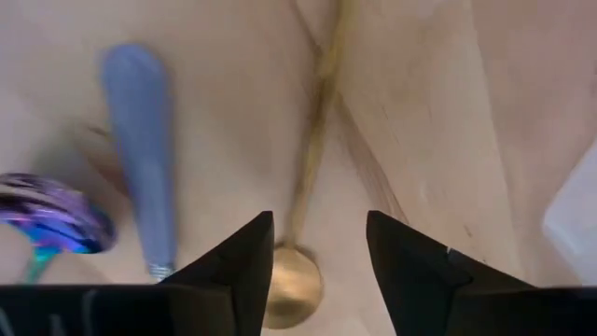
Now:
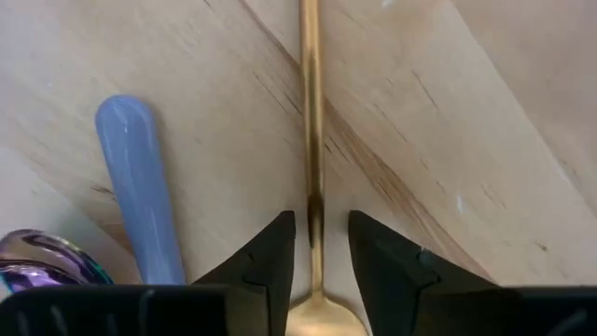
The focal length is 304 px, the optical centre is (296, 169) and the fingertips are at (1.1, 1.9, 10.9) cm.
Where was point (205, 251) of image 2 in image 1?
[198, 199]
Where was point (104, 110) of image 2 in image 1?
[112, 58]
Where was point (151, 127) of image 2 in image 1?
[162, 85]
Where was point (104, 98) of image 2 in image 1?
[112, 43]
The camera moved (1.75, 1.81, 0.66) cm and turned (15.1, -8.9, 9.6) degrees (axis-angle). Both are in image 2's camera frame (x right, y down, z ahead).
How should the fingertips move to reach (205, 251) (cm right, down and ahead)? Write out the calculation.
Same point in image 1: (198, 199)
Lens distortion: small
Without the rotation = (198, 199) rotated by (-15.1, 8.9, -9.6) degrees = (257, 294)
Disparity in x = 257 − 205 = 52 px
Pixels from centre = 257 − 296 = -39 px
Depth = (focal length × move right − pixels from centre × move ahead) / disparity = (304 × 1.75 − (-39) × 0.66) / 52 = (532 − (-25.74)) / 52 = 557.74 / 52 = 10.7 cm
Right of the camera = (x − centre x) × depth / focal length = (205 − 296) × 10.7 / 304 = -3.2 cm
Down from the camera = (y − centre y) × depth / focal length = (251 − 169) × 10.7 / 304 = 2.9 cm
From the fingertips = (right, down, depth) − fingertips = (-3.2, 2.9, 10.7) − (1.1, 1.9, 10.9) = (-4.3, 1.0, -0.2) cm
Between the fingers? maybe
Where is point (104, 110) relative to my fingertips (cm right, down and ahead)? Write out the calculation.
Same point in image 1: (112, 58)
Lens distortion: small
Without the rotation = (112, 58) rotated by (-15.1, 8.9, -9.6) degrees = (170, 172)
Disparity in x = 170 − 104 = 66 px
Pixels from centre = 170 − 296 = -126 px
Depth = (focal length × move right − pixels from centre × move ahead) / disparity = (304 × 1.75 − (-126) × 0.66) / 66 = (532 − (-83.16)) / 66 = 615.16 / 66 = 9.3 cm
Right of the camera = (x − centre x) × depth / focal length = (104 − 296) × 9.3 / 304 = -5.9 cm
Down from the camera = (y − centre y) × depth / focal length = (110 − 169) × 9.3 / 304 = -1.8 cm
From the fingertips = (right, down, depth) − fingertips = (-5.9, -1.8, 9.3) − (1.1, 1.9, 10.9) = (-7.0, -3.7, -1.6) cm
Between the fingers? no
